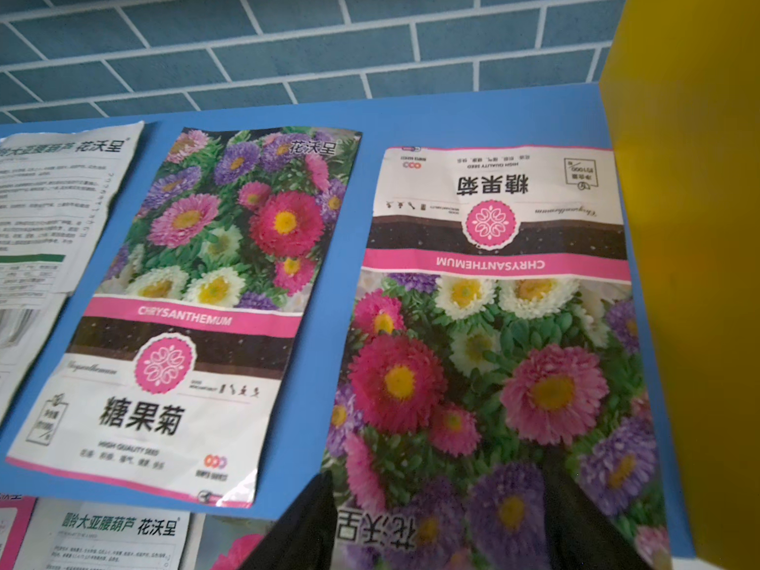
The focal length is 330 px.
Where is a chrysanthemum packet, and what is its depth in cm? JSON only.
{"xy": [161, 387], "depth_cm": 13.9}
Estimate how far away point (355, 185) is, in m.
0.175
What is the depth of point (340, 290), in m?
0.150
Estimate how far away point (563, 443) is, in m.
0.115
